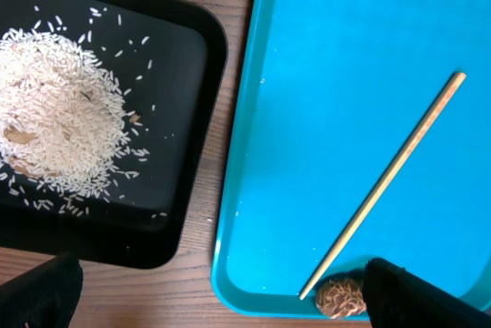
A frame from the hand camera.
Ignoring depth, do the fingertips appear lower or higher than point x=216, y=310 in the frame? The fingertips are higher in the frame.
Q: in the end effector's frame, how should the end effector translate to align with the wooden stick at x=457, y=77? Just 18.5 centimeters right and 3.2 centimeters up.
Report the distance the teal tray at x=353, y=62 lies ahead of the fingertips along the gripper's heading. I'd say 16.5 centimeters.
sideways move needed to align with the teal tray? Close to 9.9 centimeters right.
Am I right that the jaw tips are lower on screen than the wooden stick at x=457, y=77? Yes.
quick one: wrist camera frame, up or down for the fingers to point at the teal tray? Camera frame says up.
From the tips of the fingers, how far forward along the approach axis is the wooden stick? 16.7 centimeters ahead.
